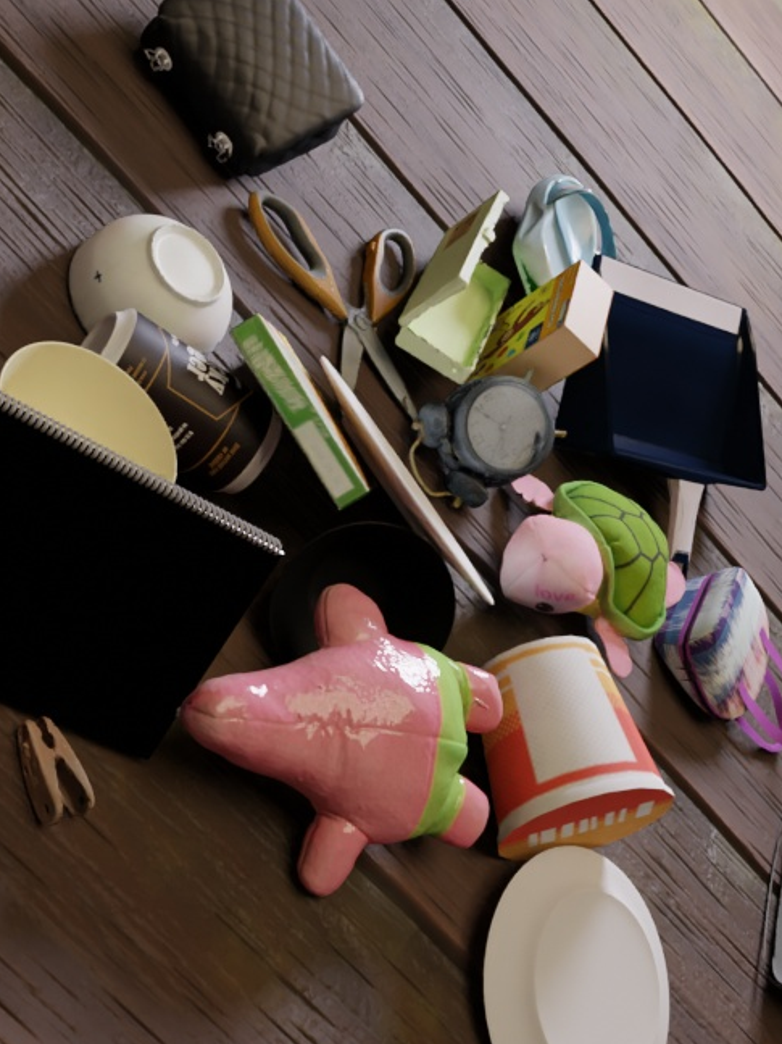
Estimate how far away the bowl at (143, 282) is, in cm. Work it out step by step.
Edges: (67, 285), (232, 285)
Actual span ≈ 11.1 cm
Apparent span = 232 - 67 = 165 px
Focal length ≈ 1480 px
Depth = focal length * actual span / apparent span = 1480 * 11.1 / 165 = 99.6 cm
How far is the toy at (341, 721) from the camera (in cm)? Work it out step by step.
Edges: (316, 608), (482, 834)
Actual span ≈ 17.1 cm
Apparent span = sqrt((482 - 316)^2 + (834 - 608)^2) = 280 px
Depth = focal length * actual span / apparent span = 1480 * 17.1 / 280 = 90.4 cm
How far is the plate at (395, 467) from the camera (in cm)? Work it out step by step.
Edges: (319, 365), (494, 606)
Actual span ≈ 20.7 cm
Apparent span = sqrt((494 - 319)^2 + (606 - 365)^2) = 298 px
Depth = focal length * actual span / apparent span = 1480 * 20.7 / 298 = 102.8 cm
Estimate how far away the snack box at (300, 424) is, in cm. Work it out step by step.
Edges: (246, 319), (360, 499)
Actual span ≈ 14.4 cm
Apparent span = sqrt((360 - 246)^2 + (499 - 319)^2) = 213 px
Depth = focal length * actual span / apparent span = 1480 * 14.4 / 213 = 100.1 cm
